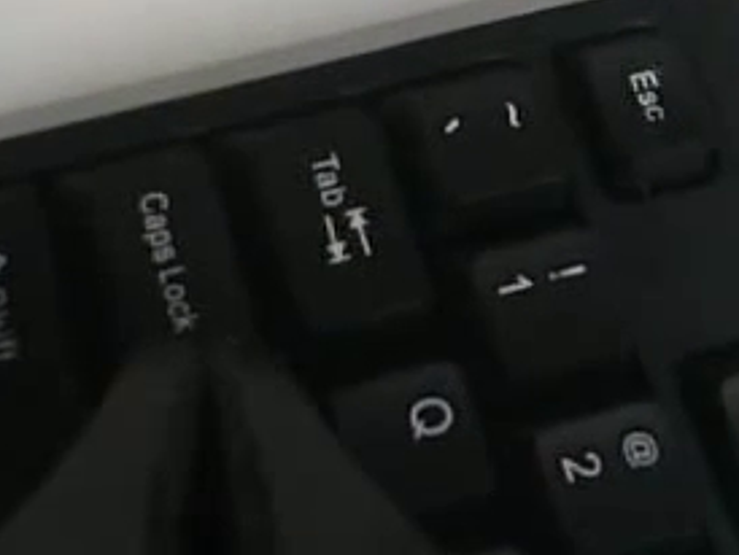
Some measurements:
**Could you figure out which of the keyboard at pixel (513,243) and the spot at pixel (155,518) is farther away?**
The keyboard at pixel (513,243) is more distant.

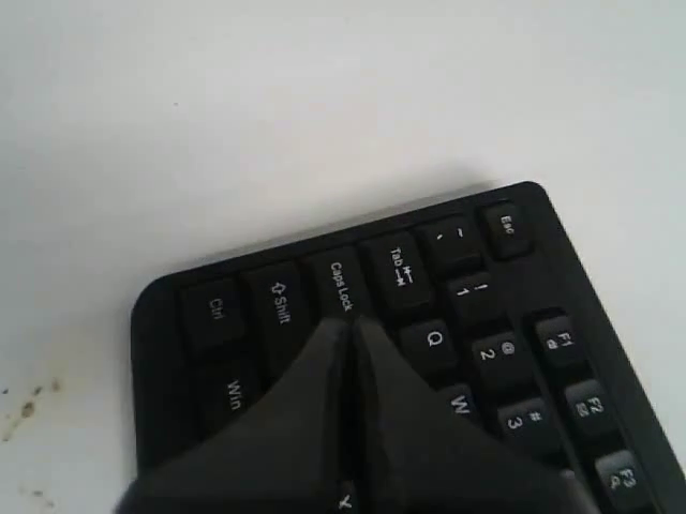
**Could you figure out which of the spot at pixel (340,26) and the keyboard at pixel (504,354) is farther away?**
The spot at pixel (340,26) is more distant.

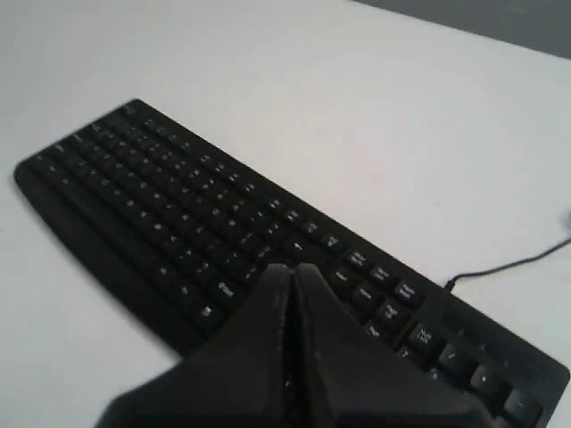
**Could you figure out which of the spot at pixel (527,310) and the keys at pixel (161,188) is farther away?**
The keys at pixel (161,188) is more distant.

